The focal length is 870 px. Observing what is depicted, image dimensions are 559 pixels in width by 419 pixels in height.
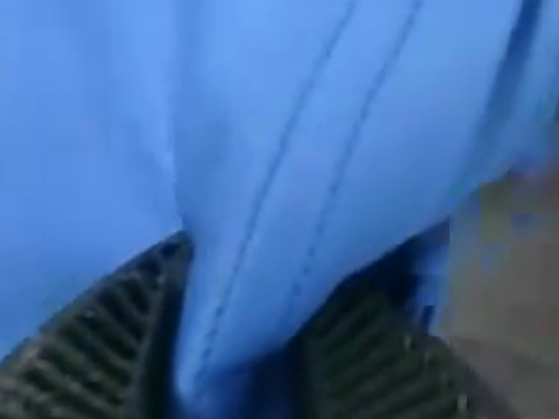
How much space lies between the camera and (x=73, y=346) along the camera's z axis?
10.7 centimetres

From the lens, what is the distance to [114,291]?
0.382 feet

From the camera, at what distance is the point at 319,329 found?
114mm

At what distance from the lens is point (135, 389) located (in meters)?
0.100

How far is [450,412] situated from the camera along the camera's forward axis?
98 millimetres
